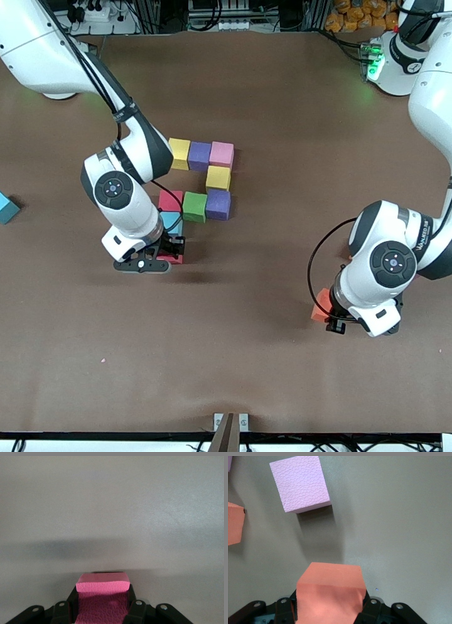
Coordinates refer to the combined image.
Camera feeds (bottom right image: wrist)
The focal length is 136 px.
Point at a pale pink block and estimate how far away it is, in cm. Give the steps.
Pixel: (299, 483)
Edge pixels: (277, 489), (324, 477)
Size in the image = √((324 - 277)² + (489 - 477)²) = 49 px
Actual size ≈ 5.9 cm
Depth = focal length × actual size / size in the image = 136 × 5.9 / 49 = 16.4 cm
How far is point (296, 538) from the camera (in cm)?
23.9
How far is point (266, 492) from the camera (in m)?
0.223
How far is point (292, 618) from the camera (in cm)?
8.6
